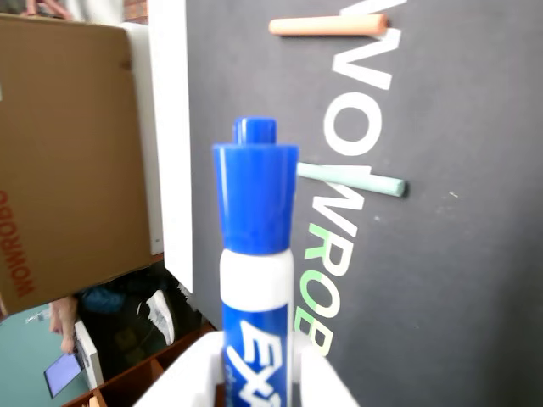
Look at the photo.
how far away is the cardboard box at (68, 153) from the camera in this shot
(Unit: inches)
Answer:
~16.0 in
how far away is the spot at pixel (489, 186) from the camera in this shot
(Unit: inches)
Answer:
~5.6 in
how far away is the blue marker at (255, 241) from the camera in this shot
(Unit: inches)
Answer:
~3.4 in
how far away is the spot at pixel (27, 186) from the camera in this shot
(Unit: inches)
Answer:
~15.4 in
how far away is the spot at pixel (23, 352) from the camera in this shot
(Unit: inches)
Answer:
~62.5 in
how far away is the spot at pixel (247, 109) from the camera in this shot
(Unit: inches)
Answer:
~9.9 in
